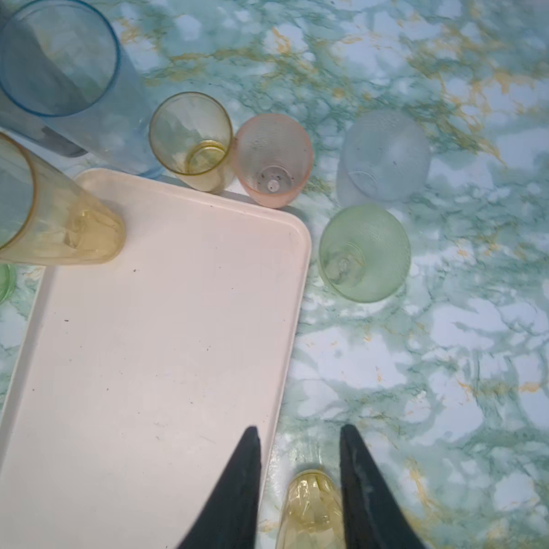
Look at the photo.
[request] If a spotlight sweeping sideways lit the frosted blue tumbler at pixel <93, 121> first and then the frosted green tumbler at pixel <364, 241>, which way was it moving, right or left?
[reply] Right.
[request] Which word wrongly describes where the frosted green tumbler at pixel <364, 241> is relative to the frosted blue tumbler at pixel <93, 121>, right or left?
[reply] Left.
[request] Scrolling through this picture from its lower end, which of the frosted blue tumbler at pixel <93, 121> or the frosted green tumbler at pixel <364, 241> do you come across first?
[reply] The frosted green tumbler.
